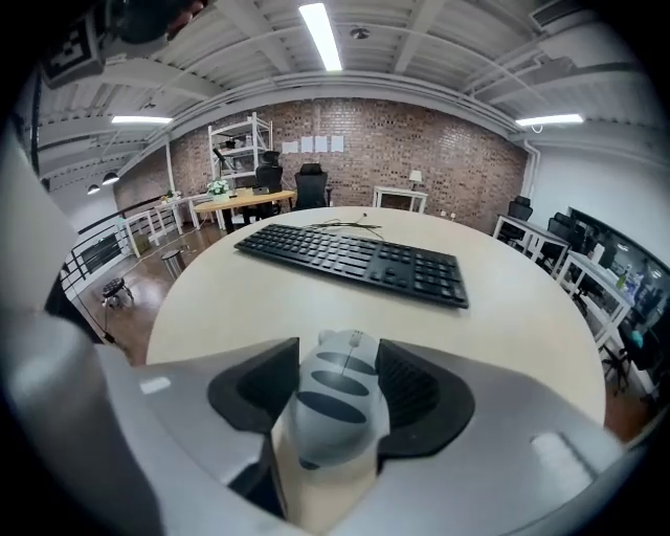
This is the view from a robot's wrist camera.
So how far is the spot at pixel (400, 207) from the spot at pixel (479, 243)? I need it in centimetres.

286

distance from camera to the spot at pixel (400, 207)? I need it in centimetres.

297

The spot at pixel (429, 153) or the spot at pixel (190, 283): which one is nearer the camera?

spot at pixel (190, 283)

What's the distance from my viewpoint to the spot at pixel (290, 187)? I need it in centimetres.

303

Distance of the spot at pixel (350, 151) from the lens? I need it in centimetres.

258

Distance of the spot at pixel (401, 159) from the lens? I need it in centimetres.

254

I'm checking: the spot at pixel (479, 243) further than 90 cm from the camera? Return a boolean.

False

